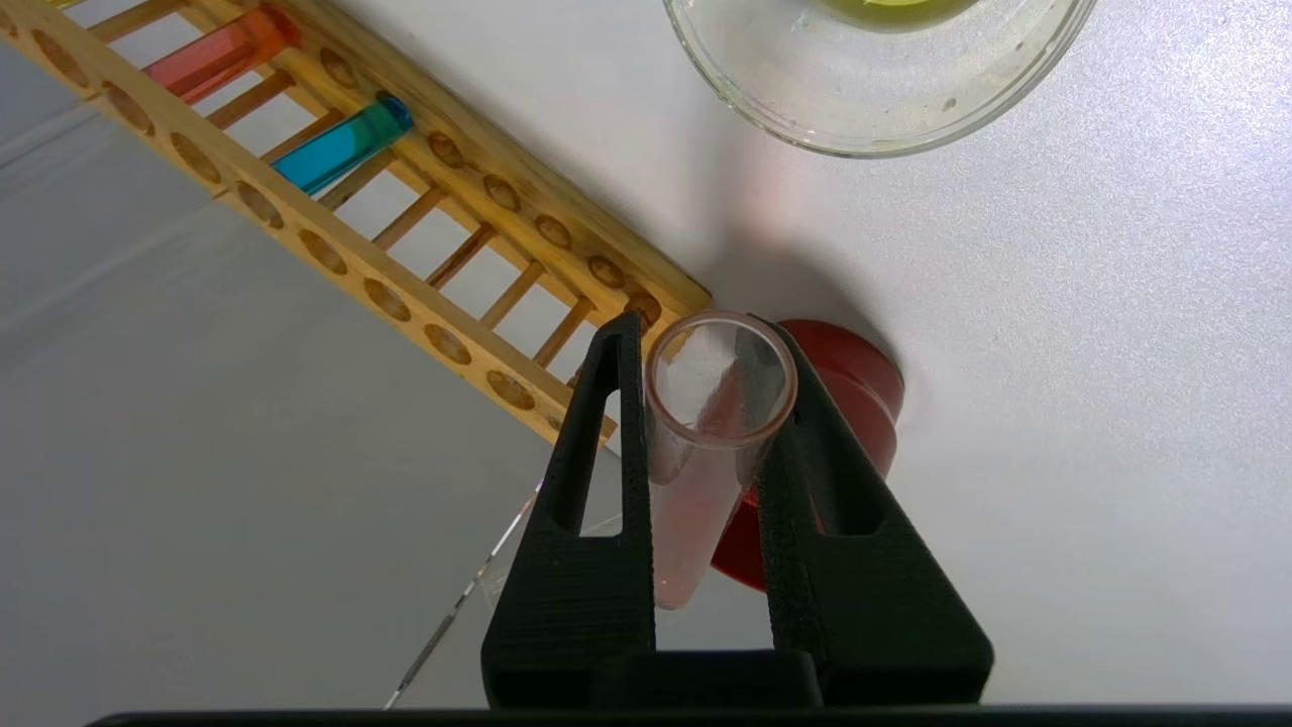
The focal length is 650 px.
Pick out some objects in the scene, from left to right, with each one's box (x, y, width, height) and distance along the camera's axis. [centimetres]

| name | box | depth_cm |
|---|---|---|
| wooden test tube rack | [0, 0, 710, 441] | 28.6 |
| red test tube | [143, 6, 157, 98] | 24.3 |
| blue test tube | [272, 95, 140, 100] | 25.3 |
| glass bowl | [664, 0, 430, 158] | 18.4 |
| red cup | [711, 319, 193, 272] | 24.5 |

